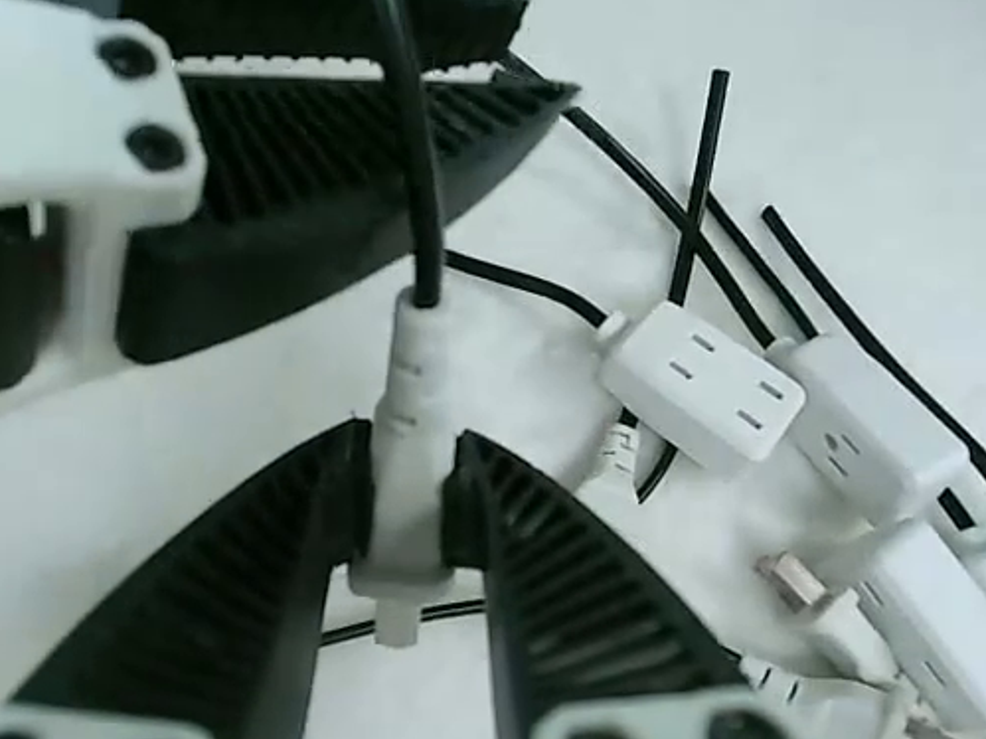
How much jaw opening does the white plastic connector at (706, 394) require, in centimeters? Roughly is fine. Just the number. 3
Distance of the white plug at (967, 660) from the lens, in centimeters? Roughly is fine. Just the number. 21
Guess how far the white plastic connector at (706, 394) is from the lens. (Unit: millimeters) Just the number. 242
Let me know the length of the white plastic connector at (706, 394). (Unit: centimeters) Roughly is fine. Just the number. 5
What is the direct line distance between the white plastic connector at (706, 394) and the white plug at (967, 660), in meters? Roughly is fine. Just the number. 0.08
